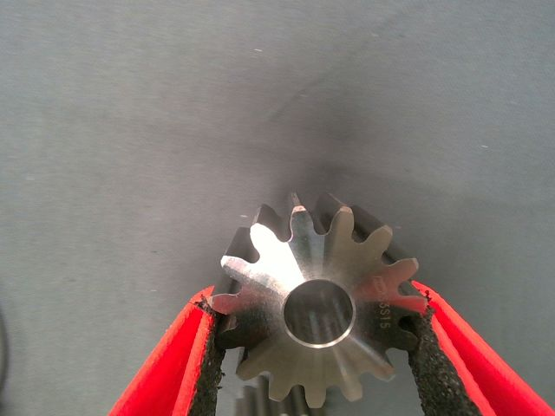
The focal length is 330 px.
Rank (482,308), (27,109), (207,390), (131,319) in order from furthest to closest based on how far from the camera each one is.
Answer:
(482,308) > (131,319) > (27,109) > (207,390)

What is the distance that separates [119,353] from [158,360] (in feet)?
0.33

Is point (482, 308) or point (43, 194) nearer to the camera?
point (43, 194)

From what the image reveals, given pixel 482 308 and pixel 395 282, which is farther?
pixel 482 308

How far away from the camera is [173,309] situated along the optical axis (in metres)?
0.14

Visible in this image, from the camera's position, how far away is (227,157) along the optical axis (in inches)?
5.06

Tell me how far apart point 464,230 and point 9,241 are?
187 millimetres

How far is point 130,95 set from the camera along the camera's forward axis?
11.7 cm

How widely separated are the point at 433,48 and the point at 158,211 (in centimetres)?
12.3

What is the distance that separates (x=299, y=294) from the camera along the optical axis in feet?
0.25

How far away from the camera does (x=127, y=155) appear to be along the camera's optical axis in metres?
0.12

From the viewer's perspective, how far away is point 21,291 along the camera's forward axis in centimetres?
13.0

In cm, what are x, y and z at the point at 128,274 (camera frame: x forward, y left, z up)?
(13.6, 6.3, -2.9)

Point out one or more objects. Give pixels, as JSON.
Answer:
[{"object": "larger gear", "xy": [317, 306]}]

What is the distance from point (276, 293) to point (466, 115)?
111 mm

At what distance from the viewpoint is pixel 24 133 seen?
115 millimetres

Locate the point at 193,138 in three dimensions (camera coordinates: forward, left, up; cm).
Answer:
(12.5, 3.3, 2.4)

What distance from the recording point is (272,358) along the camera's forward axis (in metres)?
0.08
